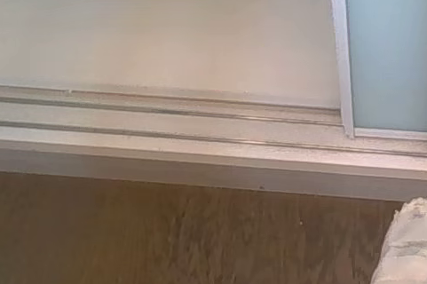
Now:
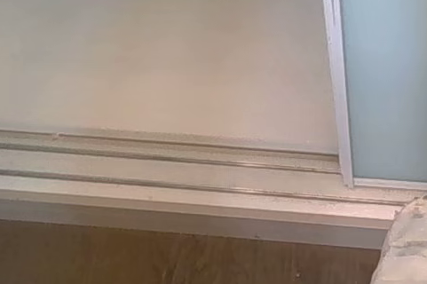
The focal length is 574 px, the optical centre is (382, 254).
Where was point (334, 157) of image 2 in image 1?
[336, 111]
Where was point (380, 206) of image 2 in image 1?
[380, 155]
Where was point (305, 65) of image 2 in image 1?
[308, 25]
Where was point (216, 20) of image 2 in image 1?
out of view
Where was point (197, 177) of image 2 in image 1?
[205, 128]
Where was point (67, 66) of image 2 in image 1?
[80, 26]
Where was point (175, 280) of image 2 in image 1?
[183, 227]
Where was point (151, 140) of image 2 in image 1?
[160, 95]
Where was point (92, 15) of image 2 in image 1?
out of view
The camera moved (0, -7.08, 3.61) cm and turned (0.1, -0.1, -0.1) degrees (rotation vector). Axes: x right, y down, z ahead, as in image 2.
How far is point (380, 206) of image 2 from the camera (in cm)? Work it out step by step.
Same point in image 1: (380, 155)
Lens distortion: small
Without the rotation = (380, 155) rotated by (-0.1, 0.1, 0.1) degrees = (381, 156)
Shift in y = 156 - 206 = -50 px
Pixels from centre = 156 - 254 = -98 px
Depth = (focal length * move down - pixels from centre * move ahead) / shift = (574 * (-7.08) - (-98) * 3.61) / (-50) = (-4063.92 - (-353.78)) / (-50) = -3710.14 / (-50) = 74.2 cm
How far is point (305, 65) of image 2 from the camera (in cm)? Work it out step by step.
Same point in image 1: (308, 25)
Lens distortion: small
Without the rotation = (308, 25) rotated by (-0.1, 0.1, 0.1) degrees = (309, 26)
Shift in y = 26 - 65 = -39 px
Pixels from centre = 26 - 254 = -228 px
Depth = (focal length * move down - pixels from centre * move ahead) / shift = (574 * (-7.08) - (-228) * 3.61) / (-39) = (-4063.92 - (-823.08)) / (-39) = -3240.84 / (-39) = 83.1 cm
